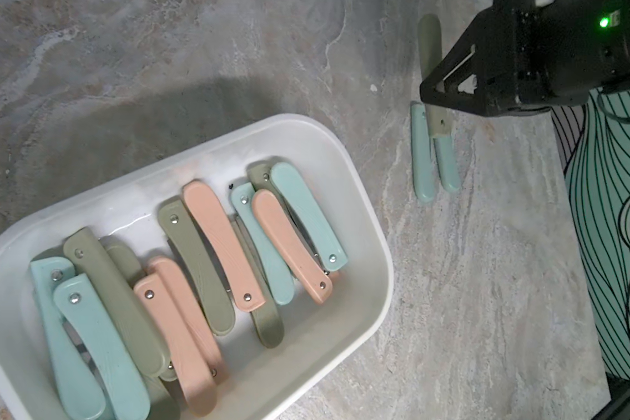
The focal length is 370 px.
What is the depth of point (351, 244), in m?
0.320
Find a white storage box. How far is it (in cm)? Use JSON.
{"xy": [273, 375], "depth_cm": 26.5}
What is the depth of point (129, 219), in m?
0.263
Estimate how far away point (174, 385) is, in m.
0.269
